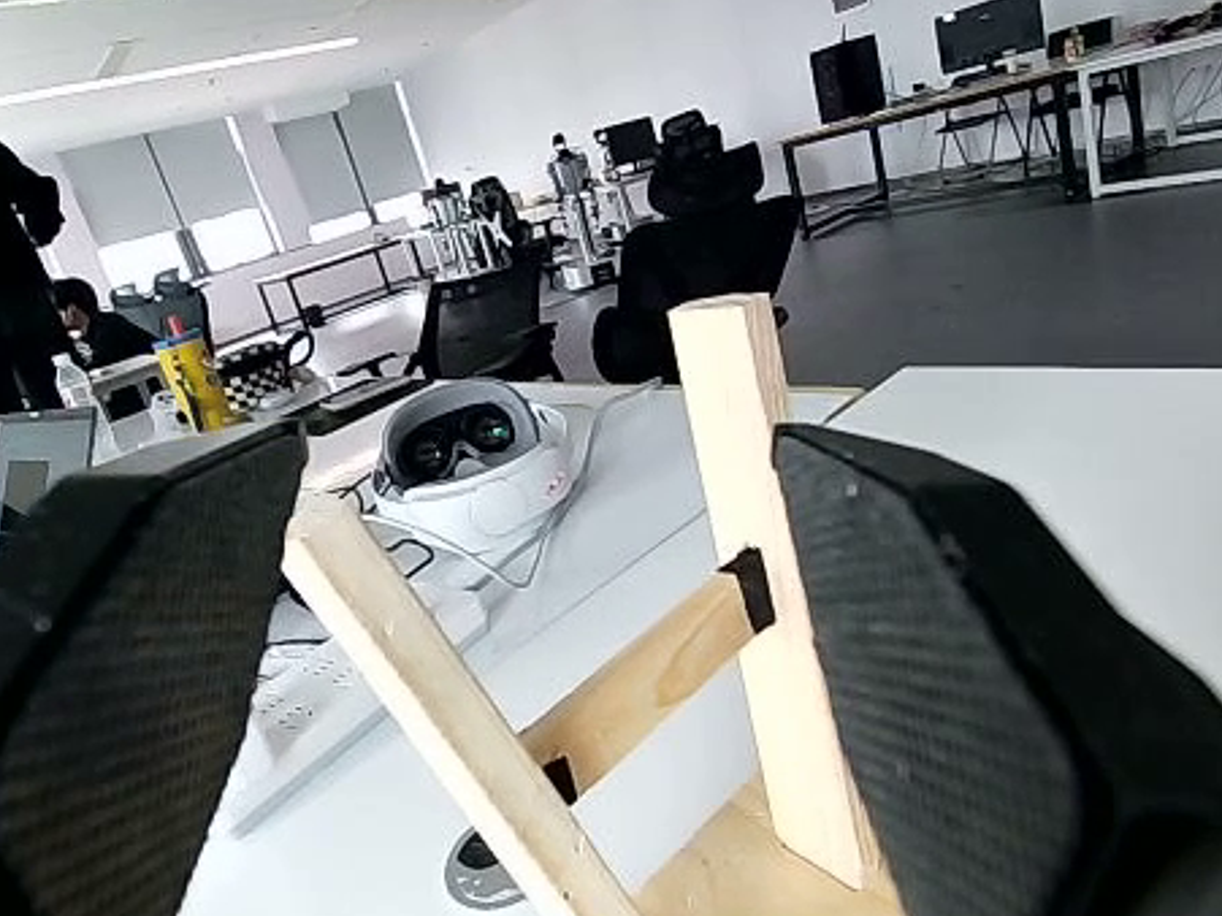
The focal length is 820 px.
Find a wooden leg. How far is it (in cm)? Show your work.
Location: (727, 334)
Endpoints: (717, 298), (827, 870)
Span in pixels = √((827 − 717)² + (870 − 298)²) = 582 px
Real span ≈ 21.7 cm
Distance from the camera = focal length × real span ÷ span in pixels = 820 × 21.7 ÷ 582 = 30.6 cm
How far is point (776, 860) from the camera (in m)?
0.32
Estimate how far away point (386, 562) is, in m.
0.21
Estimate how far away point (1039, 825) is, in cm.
5.3
